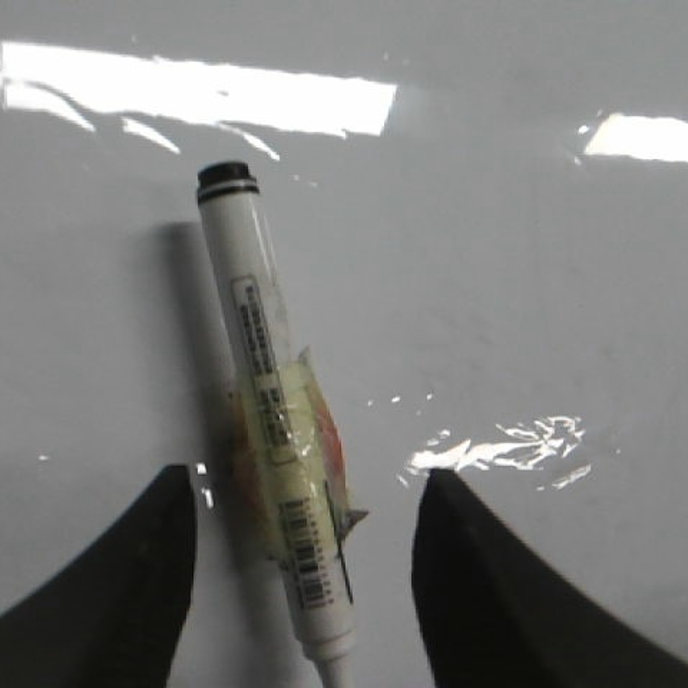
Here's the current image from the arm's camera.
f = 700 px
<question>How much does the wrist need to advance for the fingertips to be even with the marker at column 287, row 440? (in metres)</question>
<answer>0.048 m</answer>
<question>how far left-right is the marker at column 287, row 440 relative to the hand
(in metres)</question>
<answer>0.005 m to the left</answer>
